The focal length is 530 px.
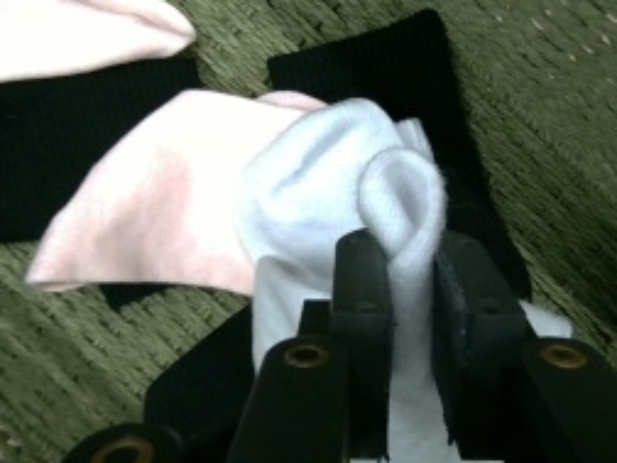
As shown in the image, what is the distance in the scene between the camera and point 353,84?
0.707 feet

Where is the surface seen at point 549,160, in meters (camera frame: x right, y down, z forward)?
(0.102, -0.030, 0.217)

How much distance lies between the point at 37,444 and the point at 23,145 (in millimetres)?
132

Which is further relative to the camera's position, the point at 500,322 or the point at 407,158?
the point at 407,158

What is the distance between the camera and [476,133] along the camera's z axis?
0.221 meters

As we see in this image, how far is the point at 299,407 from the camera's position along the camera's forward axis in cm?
6.1

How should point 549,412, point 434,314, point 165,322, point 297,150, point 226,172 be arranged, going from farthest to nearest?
point 165,322 > point 226,172 > point 297,150 > point 434,314 > point 549,412

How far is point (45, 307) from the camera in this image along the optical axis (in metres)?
0.246

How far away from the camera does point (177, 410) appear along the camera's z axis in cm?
23.4

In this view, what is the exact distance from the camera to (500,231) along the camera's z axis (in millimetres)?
217

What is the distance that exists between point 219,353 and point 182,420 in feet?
0.107

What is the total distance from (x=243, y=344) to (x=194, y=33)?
0.436ft

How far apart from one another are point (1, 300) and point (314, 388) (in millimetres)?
228

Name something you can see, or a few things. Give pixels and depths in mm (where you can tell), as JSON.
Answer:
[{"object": "white sock", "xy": [351, 192]}, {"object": "pink sock", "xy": [145, 192], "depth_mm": 210}]

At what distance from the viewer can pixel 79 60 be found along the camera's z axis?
0.220m

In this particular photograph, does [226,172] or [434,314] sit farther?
[226,172]

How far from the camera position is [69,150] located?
226 mm

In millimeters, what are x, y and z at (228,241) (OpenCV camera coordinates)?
(-32, 4, 220)
